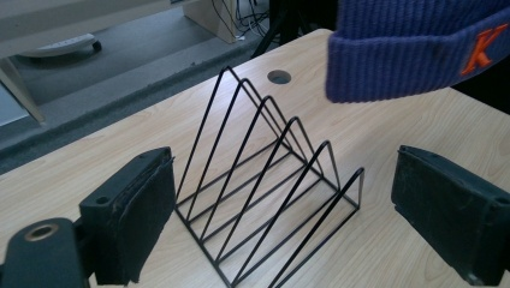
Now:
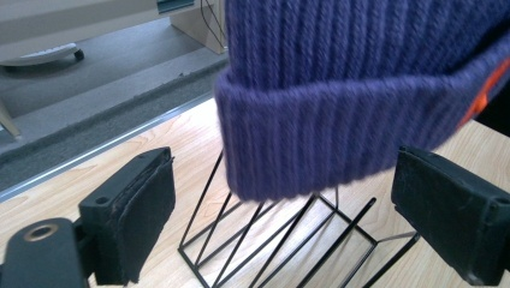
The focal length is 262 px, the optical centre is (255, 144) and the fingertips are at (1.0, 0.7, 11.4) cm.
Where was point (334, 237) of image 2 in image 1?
[320, 201]
